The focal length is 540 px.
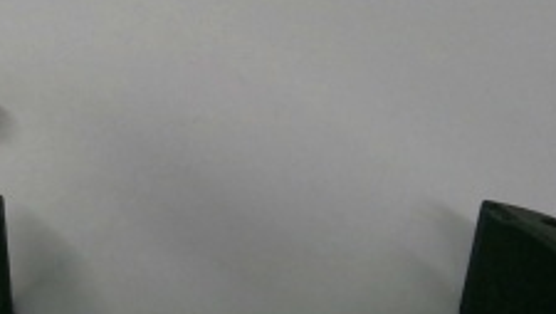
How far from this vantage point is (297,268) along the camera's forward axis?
105mm

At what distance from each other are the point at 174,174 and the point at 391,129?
0.049 metres

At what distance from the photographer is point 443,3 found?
14.6 centimetres

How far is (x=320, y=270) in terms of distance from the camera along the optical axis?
4.16 inches

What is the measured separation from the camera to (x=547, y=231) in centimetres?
8.0

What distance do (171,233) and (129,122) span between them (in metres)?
0.028

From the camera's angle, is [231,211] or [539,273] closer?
[539,273]

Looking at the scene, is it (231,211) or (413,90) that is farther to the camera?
(413,90)

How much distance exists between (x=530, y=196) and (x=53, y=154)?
0.329 feet

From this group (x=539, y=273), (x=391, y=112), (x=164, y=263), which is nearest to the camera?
(x=539, y=273)

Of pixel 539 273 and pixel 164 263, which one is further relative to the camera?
pixel 164 263

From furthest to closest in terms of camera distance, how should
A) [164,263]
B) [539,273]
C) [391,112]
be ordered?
[391,112], [164,263], [539,273]

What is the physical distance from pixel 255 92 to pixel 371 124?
0.027 meters

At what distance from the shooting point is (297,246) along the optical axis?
0.108 metres

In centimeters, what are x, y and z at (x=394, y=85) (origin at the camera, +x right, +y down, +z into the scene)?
(2.6, -1.6, 13.1)

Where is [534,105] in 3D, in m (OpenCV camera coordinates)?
(0.057, -0.012, 0.134)

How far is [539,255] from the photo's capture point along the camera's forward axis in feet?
0.255

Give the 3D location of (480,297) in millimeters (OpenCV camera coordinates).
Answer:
(31, 22, 90)

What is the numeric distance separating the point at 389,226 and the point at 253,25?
58 millimetres

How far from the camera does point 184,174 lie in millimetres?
111

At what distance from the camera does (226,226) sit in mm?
107

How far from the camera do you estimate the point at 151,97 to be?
0.119 meters

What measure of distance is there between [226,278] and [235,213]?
1.4 cm
